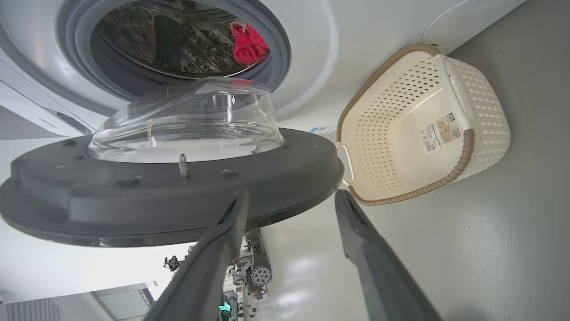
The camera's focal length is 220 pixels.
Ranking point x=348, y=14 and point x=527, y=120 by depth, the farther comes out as point x=527, y=120.
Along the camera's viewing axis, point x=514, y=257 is 33 cm out.
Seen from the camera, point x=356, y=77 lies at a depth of 41 cm.
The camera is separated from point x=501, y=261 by 34 cm.
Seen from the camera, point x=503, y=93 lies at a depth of 33 cm.
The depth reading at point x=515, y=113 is 31 cm.
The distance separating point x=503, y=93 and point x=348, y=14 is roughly 28 cm.
